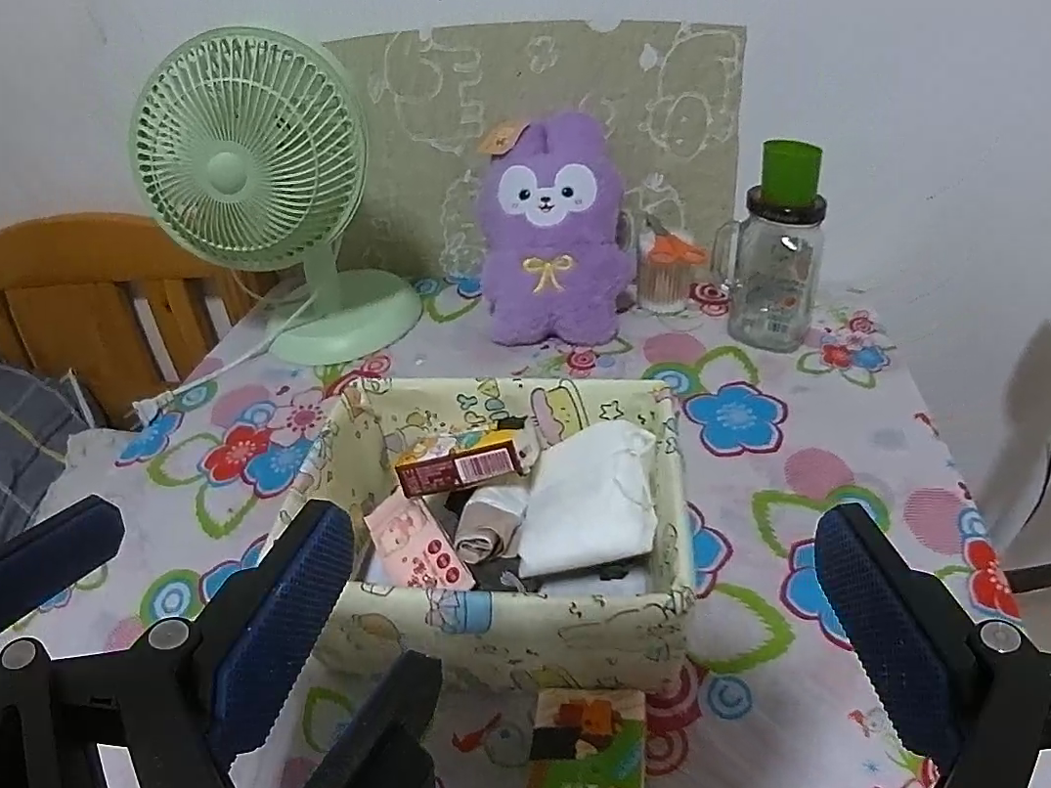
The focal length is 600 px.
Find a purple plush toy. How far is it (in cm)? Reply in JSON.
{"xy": [557, 269], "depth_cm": 53.5}
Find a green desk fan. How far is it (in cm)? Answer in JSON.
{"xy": [247, 128], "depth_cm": 38.2}
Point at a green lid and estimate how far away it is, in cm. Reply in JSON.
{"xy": [791, 163], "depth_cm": 46.5}
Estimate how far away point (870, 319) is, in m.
0.593
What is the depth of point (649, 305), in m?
0.614
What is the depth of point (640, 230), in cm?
60.6
